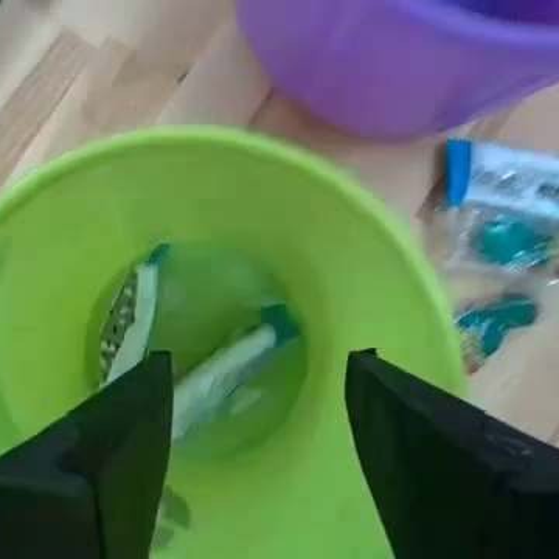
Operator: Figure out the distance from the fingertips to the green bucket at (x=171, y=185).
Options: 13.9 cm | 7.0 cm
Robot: 7.0 cm
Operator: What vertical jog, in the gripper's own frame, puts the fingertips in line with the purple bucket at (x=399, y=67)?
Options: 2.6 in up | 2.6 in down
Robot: 2.6 in up
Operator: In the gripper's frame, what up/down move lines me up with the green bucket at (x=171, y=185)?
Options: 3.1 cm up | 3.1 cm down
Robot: 3.1 cm up
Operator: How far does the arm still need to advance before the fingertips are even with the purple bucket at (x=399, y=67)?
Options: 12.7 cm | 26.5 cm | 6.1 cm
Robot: 6.1 cm
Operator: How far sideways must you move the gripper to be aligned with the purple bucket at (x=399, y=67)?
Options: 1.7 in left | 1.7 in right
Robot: 1.7 in right
